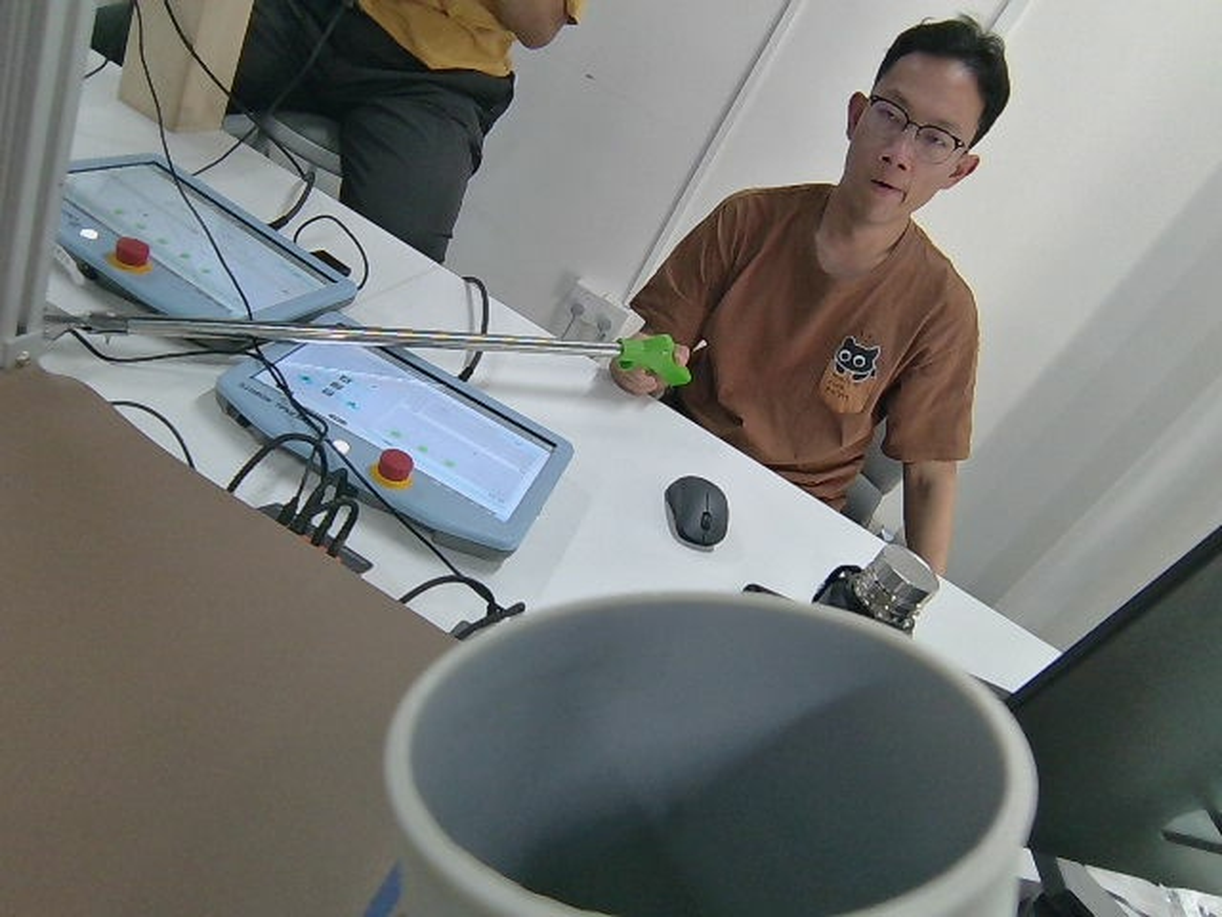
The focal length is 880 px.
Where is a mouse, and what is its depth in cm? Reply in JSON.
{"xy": [697, 511], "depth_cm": 97.4}
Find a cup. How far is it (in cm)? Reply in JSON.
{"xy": [631, 755], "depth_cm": 15.6}
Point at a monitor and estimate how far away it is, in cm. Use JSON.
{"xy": [1121, 717], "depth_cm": 52.0}
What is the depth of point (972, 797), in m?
0.120
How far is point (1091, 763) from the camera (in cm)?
54.8
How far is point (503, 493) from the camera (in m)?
0.820
